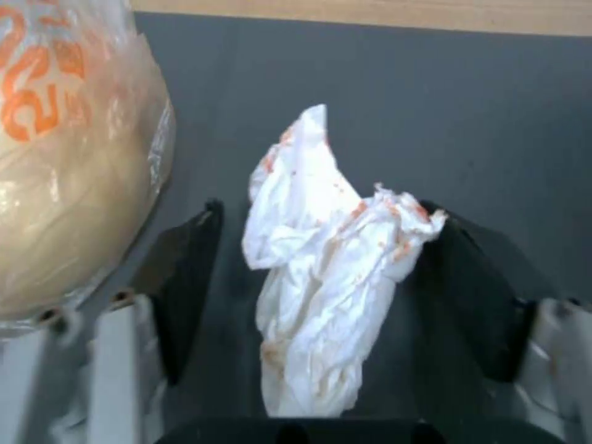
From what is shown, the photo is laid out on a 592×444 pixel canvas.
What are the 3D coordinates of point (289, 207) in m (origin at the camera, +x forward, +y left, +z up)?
(0.098, 0.003, 0.004)

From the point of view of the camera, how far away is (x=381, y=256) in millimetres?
87

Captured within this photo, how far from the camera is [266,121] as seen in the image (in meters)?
0.15

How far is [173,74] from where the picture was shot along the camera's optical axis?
16.6 cm

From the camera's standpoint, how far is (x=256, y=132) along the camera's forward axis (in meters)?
0.15

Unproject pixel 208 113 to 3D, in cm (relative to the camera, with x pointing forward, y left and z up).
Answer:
(15.3, 4.6, 4.2)

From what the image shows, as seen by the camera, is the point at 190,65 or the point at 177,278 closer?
the point at 177,278

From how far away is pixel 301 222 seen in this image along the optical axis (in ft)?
0.31

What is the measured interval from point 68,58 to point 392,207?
106 millimetres

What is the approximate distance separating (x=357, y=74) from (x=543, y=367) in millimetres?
134

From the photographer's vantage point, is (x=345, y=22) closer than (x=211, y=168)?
No

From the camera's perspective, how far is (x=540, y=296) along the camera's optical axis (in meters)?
0.08

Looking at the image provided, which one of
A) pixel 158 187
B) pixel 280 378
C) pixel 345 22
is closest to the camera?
pixel 280 378

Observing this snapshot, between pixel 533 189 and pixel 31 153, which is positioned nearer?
pixel 31 153

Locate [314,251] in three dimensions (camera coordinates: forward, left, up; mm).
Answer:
(90, -5, -6)

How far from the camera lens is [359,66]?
0.17 m

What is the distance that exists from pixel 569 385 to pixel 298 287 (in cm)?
6.6

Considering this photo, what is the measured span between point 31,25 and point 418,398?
0.15m

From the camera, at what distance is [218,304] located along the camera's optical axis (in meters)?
0.12

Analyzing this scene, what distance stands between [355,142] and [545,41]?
15.4cm

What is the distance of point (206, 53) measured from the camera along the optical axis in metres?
0.17

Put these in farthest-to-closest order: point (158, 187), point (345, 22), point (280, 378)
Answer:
point (345, 22) > point (158, 187) > point (280, 378)

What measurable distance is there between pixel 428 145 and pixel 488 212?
0.04m
